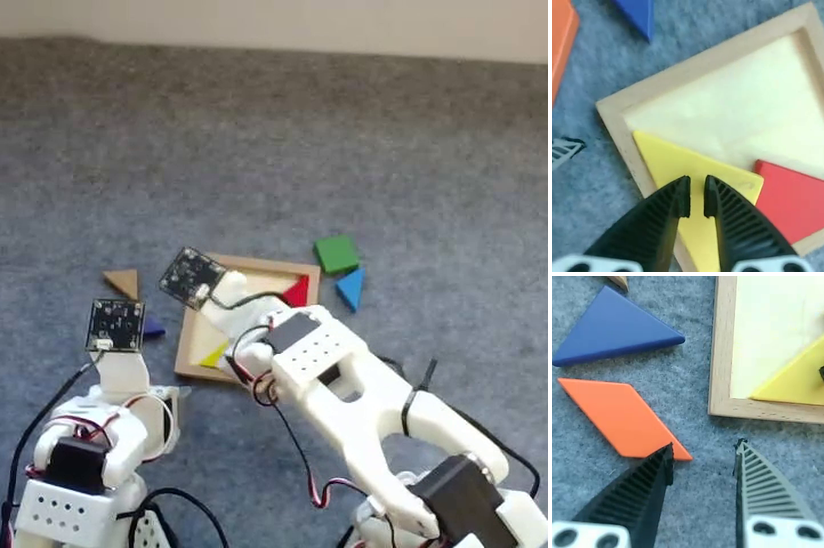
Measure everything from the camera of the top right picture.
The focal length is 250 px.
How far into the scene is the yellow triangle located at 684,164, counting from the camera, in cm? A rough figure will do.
I'd estimate 13 centimeters.
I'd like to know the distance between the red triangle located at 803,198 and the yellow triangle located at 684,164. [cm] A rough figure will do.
The distance is about 6 centimeters.
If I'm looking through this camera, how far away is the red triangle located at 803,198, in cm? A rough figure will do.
13 centimeters or so.
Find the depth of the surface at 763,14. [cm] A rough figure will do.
Depth: 13 centimeters.
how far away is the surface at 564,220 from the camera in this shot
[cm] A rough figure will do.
It's 14 centimeters away.
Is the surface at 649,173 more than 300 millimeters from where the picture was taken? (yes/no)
no
